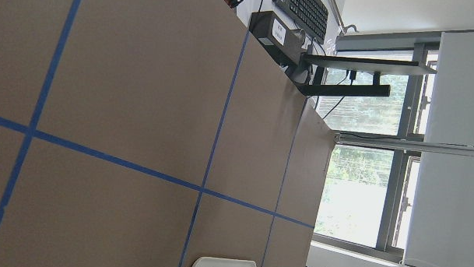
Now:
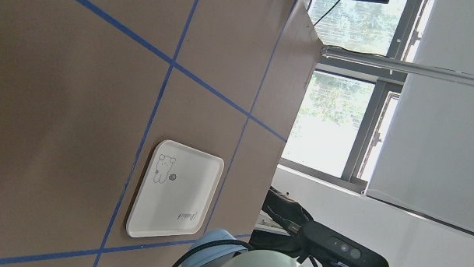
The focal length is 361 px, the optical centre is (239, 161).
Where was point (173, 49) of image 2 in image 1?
[202, 178]
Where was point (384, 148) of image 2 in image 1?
[415, 215]
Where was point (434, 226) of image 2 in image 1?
out of view
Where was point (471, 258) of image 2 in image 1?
out of view
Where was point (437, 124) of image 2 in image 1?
[464, 185]
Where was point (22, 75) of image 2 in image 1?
[80, 235]
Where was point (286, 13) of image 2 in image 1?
[297, 118]
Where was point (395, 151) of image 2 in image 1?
[427, 216]
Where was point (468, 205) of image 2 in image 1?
out of view
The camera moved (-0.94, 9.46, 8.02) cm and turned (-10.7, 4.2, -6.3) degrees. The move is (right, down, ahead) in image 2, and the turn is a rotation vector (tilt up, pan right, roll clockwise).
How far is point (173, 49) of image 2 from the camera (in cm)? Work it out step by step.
Match in image 1: (202, 178)
Lens distortion: small
Without the rotation = (202, 178) rotated by (10.7, -4.2, 6.3) degrees = (177, 104)
Parallax in y = 104 - 49 = 55 px
Pixels from centre = 104 - 161 = -57 px
Depth = (focal length · move down - pixels from centre · move ahead) / parallax = (361 · 9.46 - (-57) · 8.02) / 55 = (3415.06 - (-457.14)) / 55 = 3872.2 / 55 = 70.4 cm
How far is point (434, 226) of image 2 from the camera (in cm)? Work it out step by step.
Match in image 1: out of view, so can't triangulate
Depth by eye ≈ 216.4 cm
